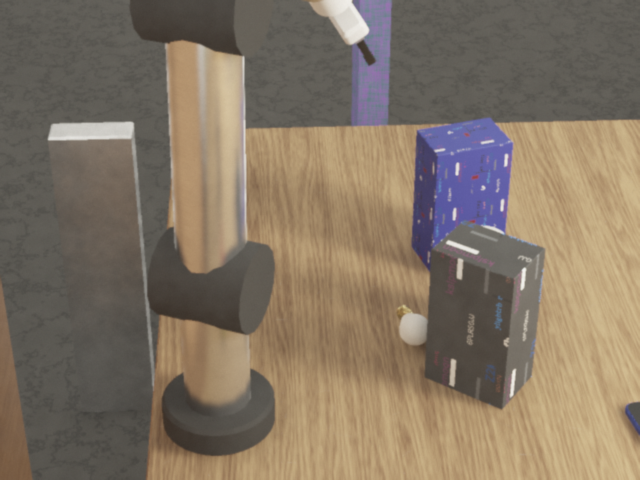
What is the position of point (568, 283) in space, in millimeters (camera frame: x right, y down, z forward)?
(305, 53, 1674)

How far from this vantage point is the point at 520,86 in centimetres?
408.6

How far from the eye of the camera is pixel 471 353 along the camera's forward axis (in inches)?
57.59

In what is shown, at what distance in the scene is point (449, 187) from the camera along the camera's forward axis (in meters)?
1.626

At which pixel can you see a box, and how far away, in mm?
(459, 181), 1627 mm

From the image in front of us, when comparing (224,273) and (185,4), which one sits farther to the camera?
(224,273)

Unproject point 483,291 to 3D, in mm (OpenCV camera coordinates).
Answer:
(169, 53, 1412)

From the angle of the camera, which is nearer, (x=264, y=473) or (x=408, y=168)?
(x=264, y=473)

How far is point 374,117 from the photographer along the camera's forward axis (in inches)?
108.41

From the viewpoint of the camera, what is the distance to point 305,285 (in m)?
1.671

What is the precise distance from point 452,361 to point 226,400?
255 mm

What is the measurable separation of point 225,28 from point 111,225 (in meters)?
1.471

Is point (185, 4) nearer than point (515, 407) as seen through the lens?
Yes

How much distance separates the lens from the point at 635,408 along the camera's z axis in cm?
146.6

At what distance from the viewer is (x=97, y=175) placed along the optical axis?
8.298 ft

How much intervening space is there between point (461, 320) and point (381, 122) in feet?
4.433

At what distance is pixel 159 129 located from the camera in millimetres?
3864

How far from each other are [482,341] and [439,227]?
0.243 m
